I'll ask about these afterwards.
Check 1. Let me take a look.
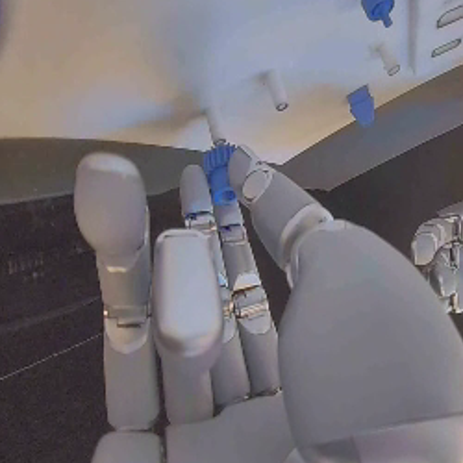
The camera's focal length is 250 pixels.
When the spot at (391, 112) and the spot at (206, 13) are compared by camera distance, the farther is the spot at (391, 112).
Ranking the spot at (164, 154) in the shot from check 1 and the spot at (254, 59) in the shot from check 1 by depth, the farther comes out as the spot at (164, 154) in the shot from check 1.
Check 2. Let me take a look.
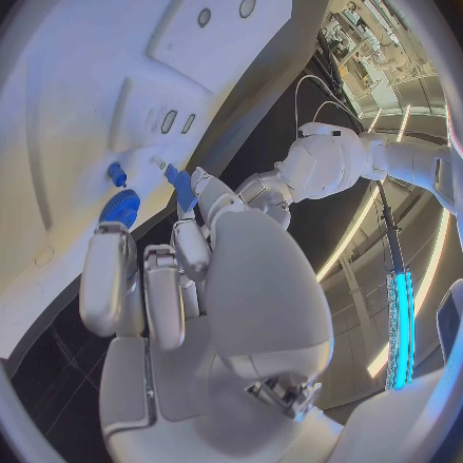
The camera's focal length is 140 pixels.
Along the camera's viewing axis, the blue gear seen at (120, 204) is 5 inches out.
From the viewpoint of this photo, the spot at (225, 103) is 8 inches away.
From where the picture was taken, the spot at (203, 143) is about 10 inches away.
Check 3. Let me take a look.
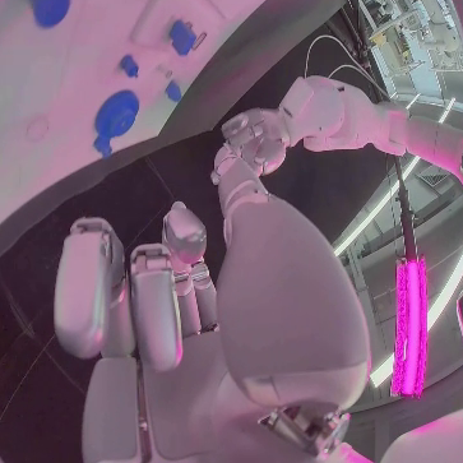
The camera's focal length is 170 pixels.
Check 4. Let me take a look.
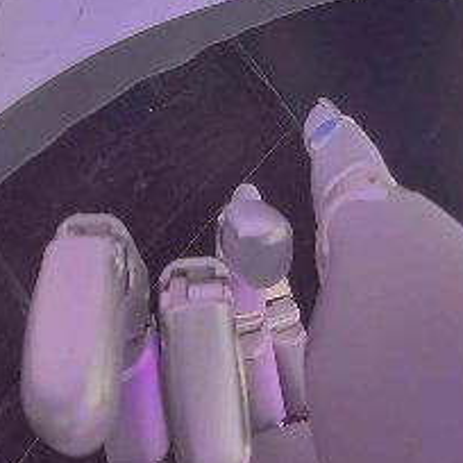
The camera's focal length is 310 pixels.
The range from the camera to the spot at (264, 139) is 36 inches.
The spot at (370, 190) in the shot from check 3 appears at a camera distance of 43 inches.
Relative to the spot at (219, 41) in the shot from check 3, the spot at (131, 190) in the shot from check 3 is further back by 21 inches.
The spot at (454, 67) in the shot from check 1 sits 6 inches from the camera.
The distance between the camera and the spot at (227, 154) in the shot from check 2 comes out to 20 inches.
